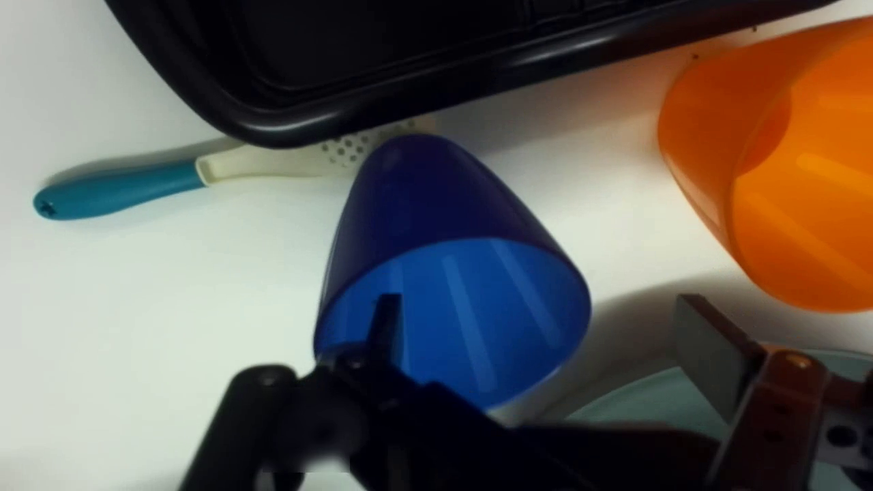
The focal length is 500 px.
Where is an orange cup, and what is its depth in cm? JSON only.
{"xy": [716, 129], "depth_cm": 13.7}
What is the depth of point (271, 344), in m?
0.238
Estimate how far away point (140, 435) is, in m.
0.262
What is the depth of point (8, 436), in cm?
26.1
